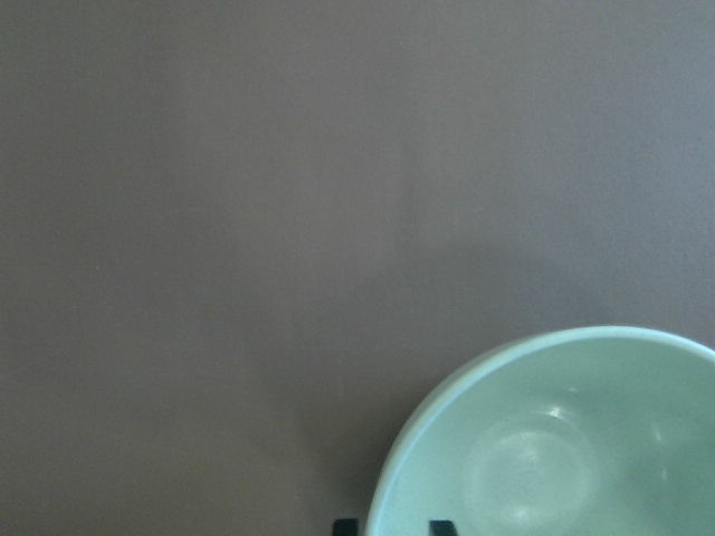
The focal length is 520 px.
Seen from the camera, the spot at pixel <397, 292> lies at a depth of 23.4 centimetres.
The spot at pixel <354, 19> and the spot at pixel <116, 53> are 10.3 centimetres apart.
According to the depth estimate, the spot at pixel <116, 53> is 21.8 centimetres from the camera.
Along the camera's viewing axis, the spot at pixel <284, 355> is 22.8 centimetres out.
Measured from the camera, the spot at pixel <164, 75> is 22.1 centimetres away.
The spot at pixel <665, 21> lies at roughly 24.8 centimetres from the camera.
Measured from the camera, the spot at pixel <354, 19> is 23.0 centimetres away.
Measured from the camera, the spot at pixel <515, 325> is 24.1 centimetres away.
